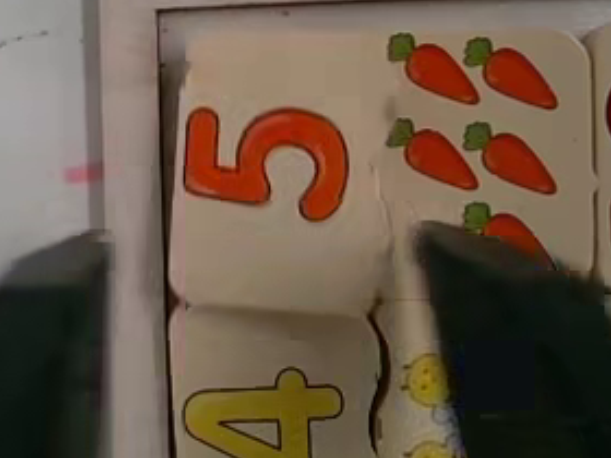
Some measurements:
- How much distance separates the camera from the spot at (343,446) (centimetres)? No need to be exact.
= 12
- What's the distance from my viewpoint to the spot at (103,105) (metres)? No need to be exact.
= 0.12
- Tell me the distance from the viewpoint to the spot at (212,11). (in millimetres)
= 117
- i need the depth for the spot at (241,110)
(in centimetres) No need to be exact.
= 11
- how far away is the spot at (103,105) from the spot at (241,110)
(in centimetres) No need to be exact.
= 2
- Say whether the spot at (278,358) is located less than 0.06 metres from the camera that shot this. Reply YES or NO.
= NO.
